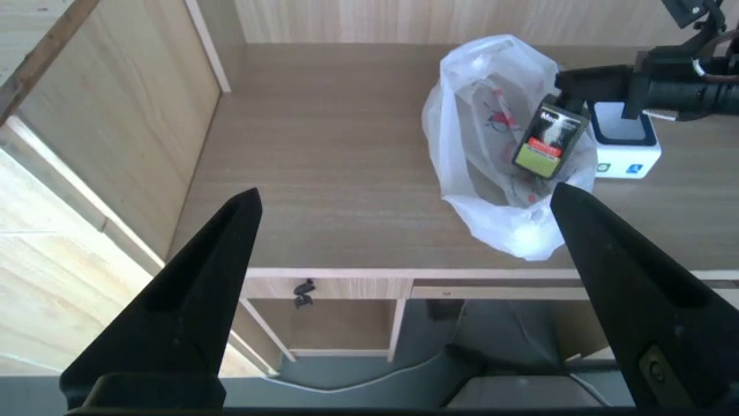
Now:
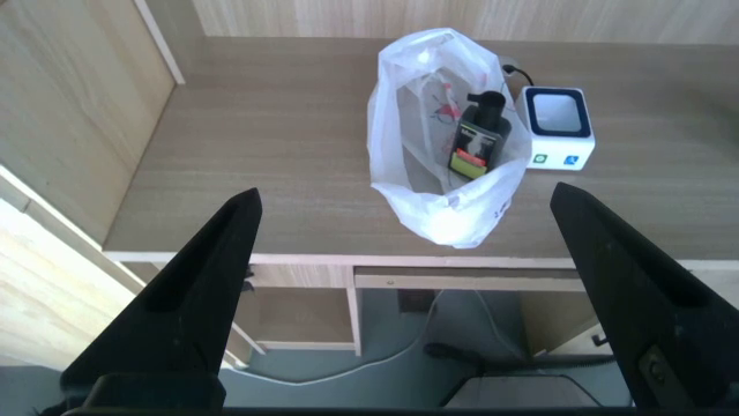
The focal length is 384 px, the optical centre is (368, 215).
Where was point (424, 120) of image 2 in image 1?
[478, 129]
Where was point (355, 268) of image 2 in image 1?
[415, 281]
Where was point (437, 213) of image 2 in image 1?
[520, 227]
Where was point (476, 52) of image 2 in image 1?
[535, 58]
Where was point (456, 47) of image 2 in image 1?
[516, 54]
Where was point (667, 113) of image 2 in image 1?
[723, 118]
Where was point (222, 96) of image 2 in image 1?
[270, 105]
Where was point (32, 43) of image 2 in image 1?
[110, 58]
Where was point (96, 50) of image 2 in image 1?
[159, 62]
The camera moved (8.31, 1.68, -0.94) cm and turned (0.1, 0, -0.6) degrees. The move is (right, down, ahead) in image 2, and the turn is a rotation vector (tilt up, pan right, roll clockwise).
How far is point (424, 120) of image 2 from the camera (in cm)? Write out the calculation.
Same point in image 1: (478, 129)
Lens distortion: small
With the camera's turn undone = (478, 129) rotated by (-0.1, 0, 0.6) degrees = (479, 131)
Parallax in x = 479 - 424 = 55 px
Pixels from centre = 479 - 368 = 111 px
Depth = (focal length × move right - pixels from centre × move ahead) / parallax = (384 × 8.31 - 111 × (-0.94)) / 55 = (3191.04 - (-104.34)) / 55 = 3295.38 / 55 = 59.9 cm
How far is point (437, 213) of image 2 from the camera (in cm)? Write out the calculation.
Same point in image 1: (520, 227)
Lens distortion: small
With the camera's turn undone = (520, 227) rotated by (-0.1, 0, 0.6) degrees = (520, 229)
Parallax in x = 520 - 437 = 83 px
Pixels from centre = 520 - 368 = 152 px
Depth = (focal length × move right - pixels from centre × move ahead) / parallax = (384 × 8.31 - 152 × (-0.94)) / 83 = (3191.04 - (-142.88)) / 83 = 3333.92 / 83 = 40.2 cm
